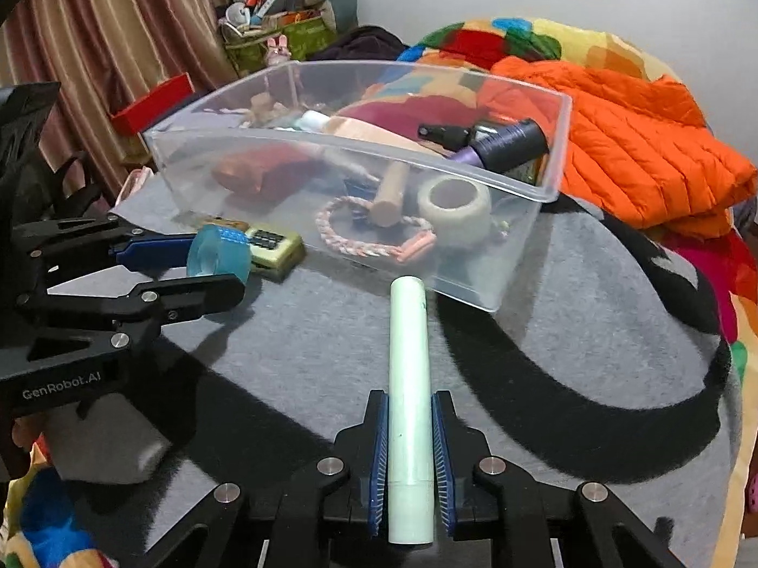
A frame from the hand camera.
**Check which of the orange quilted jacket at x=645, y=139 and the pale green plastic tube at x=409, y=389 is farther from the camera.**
I think the orange quilted jacket.

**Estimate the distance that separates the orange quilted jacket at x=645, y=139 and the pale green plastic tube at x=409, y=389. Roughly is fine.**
I'd say 45cm.

